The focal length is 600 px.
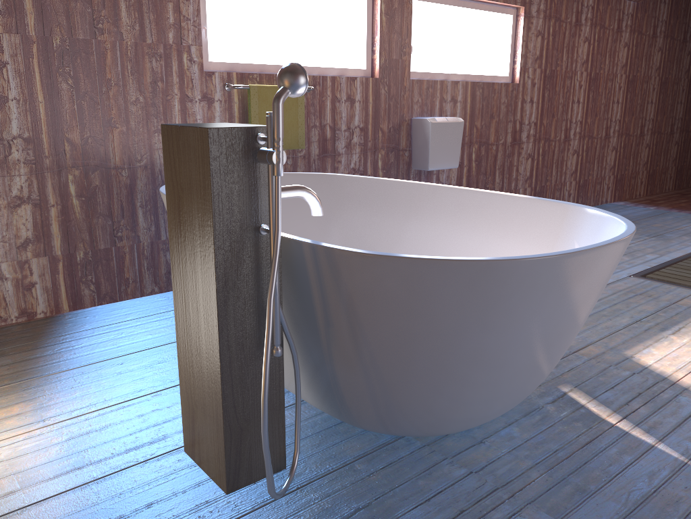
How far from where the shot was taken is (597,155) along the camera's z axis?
233 inches

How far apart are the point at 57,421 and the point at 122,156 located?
1.48m

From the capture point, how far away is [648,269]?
150 inches

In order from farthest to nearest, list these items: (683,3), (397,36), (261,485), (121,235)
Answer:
1. (683,3)
2. (397,36)
3. (121,235)
4. (261,485)

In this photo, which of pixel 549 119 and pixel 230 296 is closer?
pixel 230 296

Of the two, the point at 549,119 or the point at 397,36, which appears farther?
the point at 549,119

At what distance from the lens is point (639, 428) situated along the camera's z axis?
1.93 m

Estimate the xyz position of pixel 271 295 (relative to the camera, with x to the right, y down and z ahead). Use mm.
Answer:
(-175, 86, 1418)

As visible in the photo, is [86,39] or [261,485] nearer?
[261,485]

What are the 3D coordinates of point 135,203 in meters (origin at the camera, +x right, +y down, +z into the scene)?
(-1.08, -0.29, 3.08)

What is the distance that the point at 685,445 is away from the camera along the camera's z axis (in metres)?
1.83

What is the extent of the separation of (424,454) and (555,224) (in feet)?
3.31

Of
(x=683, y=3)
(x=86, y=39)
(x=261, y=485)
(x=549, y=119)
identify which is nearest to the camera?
(x=261, y=485)

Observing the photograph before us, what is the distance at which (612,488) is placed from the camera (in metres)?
1.62

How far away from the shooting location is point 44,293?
9.49ft

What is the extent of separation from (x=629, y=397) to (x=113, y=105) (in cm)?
260

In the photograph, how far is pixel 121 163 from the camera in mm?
2997

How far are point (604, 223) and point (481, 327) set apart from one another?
30.4 inches

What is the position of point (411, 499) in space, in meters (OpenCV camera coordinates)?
(0.18, 0.63, 1.58)

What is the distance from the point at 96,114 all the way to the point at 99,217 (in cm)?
50

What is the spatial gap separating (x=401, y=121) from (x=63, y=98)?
86.6 inches

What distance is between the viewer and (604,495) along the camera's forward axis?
5.24 feet

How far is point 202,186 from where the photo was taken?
1.41 m
